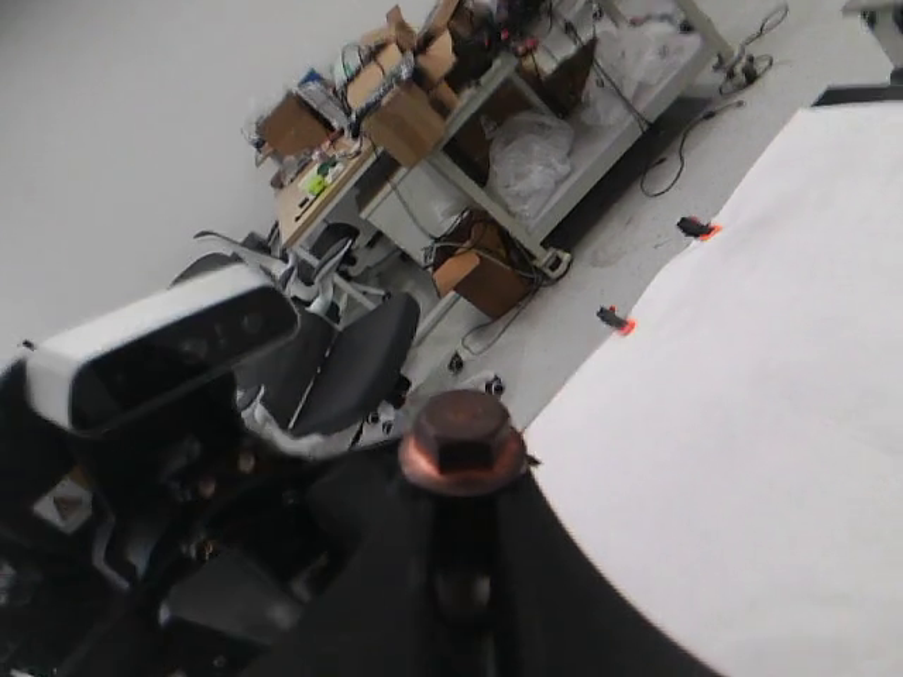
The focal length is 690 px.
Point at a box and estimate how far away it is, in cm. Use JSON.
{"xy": [292, 130], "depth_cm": 354.7}
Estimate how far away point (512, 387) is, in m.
2.493
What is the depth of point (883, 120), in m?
0.620
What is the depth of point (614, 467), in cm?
59.3
